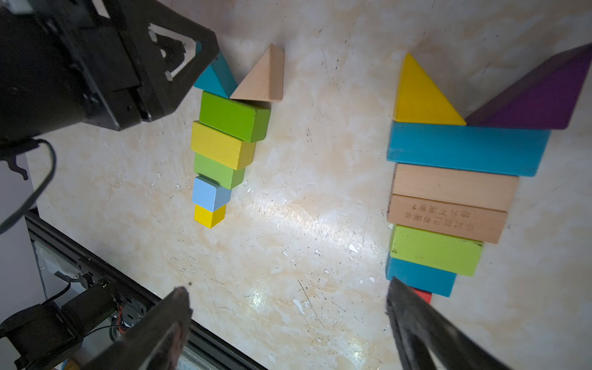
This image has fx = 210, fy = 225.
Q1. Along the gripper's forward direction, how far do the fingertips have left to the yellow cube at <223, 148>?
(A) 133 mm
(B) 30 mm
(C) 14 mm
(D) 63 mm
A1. A

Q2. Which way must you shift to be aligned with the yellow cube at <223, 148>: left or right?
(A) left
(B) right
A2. A

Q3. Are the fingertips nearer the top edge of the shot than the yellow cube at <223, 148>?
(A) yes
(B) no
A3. B

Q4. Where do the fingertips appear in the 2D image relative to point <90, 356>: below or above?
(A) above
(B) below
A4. A

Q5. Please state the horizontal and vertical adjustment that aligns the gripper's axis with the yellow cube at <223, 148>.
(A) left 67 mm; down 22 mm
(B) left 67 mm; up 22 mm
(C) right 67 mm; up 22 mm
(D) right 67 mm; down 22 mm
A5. B

